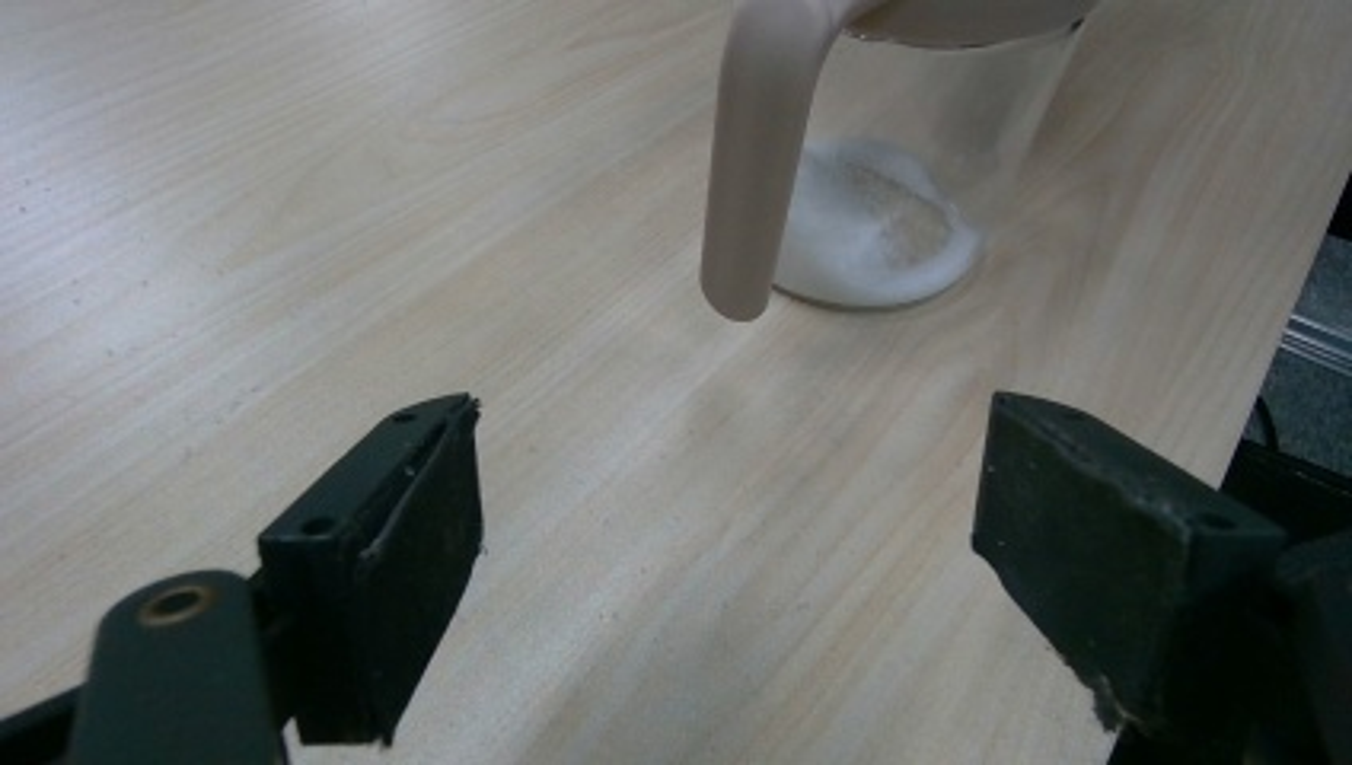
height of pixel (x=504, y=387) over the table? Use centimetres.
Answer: Approximately 0.0 cm
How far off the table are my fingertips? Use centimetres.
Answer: Approximately 4.9 cm
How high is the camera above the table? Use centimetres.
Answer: Approximately 14.4 cm
